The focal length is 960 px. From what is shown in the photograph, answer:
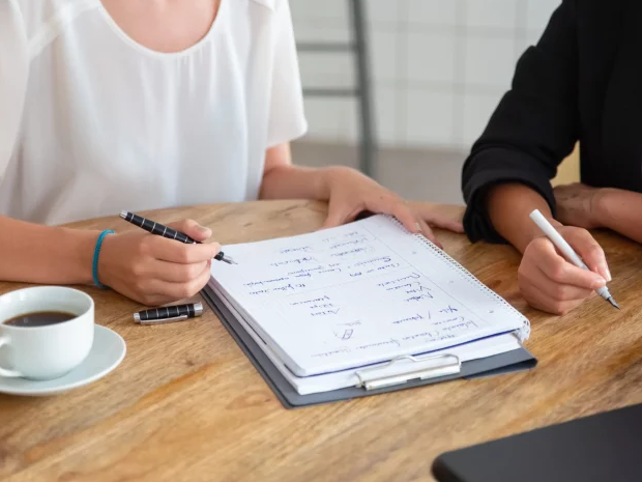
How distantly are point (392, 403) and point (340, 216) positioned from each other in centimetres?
51

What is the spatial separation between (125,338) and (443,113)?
9.98ft

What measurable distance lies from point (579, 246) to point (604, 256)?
0.04 m

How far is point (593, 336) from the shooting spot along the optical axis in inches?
42.5

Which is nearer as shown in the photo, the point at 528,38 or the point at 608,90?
the point at 608,90

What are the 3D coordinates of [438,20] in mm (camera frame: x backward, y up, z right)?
(-3823, 879, 468)

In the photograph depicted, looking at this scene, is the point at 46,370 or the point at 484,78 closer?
the point at 46,370

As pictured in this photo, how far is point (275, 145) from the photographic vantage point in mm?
1761

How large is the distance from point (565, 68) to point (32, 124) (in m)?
0.86

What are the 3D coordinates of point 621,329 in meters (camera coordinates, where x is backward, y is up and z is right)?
(-1.10, -0.10, 0.34)

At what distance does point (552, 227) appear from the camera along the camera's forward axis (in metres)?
1.15

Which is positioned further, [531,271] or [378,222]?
[378,222]

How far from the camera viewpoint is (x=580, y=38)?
152 centimetres

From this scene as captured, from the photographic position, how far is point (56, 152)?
60.9 inches

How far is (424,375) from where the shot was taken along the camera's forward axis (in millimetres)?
978

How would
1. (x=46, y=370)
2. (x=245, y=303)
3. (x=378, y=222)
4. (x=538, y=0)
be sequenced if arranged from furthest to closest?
(x=538, y=0) → (x=378, y=222) → (x=245, y=303) → (x=46, y=370)

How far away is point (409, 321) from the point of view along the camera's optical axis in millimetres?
1071

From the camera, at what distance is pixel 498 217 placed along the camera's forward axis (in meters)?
1.35

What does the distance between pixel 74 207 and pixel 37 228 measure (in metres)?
0.30

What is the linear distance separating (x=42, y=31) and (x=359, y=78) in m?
1.99

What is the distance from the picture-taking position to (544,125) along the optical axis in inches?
60.4

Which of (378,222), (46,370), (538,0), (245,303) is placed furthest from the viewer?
(538,0)

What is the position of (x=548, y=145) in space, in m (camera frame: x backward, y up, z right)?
(-1.53, 0.15, 0.36)
